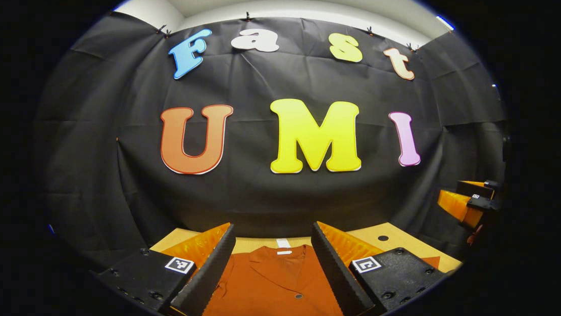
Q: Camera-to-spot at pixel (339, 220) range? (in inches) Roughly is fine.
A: 25
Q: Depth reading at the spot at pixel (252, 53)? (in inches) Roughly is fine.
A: 24
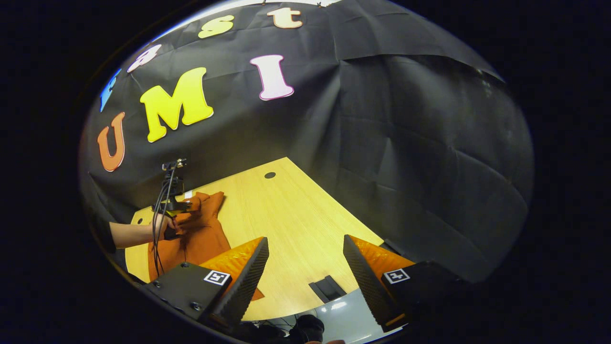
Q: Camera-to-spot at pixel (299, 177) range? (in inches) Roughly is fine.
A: 27
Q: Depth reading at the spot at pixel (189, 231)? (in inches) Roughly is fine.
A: 16
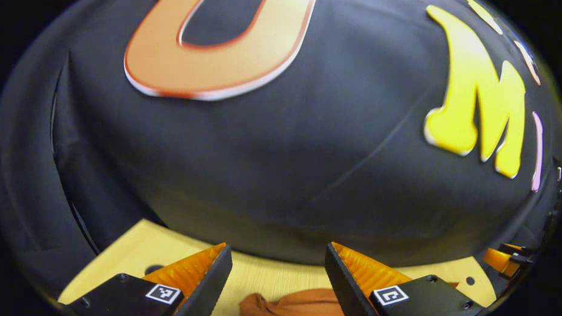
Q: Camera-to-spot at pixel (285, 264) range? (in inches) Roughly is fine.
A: 14
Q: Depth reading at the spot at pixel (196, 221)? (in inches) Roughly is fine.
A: 13
